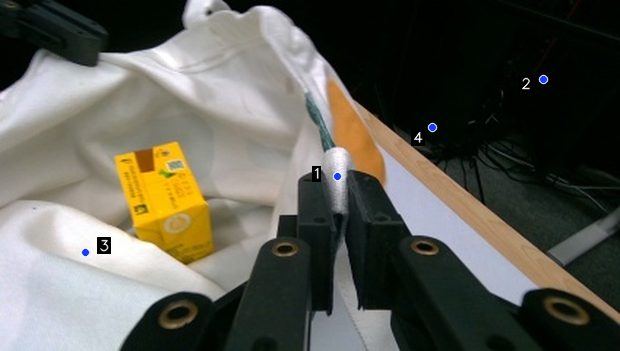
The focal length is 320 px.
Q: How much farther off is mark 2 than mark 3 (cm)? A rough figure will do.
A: 144 centimeters
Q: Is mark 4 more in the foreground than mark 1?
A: nope
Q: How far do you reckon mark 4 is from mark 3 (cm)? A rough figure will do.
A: 158 centimeters
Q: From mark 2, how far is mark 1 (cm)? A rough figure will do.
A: 200 centimeters
